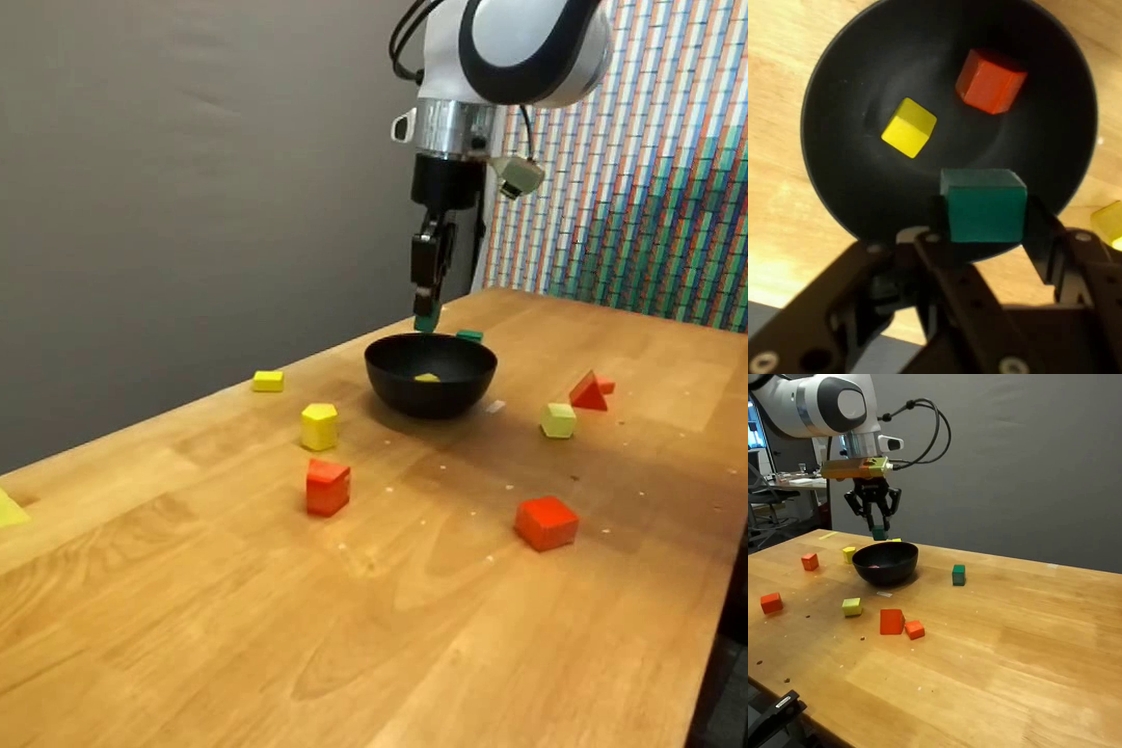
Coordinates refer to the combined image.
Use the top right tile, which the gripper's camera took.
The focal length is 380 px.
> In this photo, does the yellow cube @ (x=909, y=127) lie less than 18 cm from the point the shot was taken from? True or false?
false
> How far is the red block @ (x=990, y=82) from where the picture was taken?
roughly 23.0 cm
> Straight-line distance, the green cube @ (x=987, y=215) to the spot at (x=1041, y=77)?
roughly 12.4 cm
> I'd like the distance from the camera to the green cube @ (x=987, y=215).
roughly 15.8 cm
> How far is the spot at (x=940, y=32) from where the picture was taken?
roughly 24.4 cm
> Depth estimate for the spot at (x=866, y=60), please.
roughly 23.5 cm
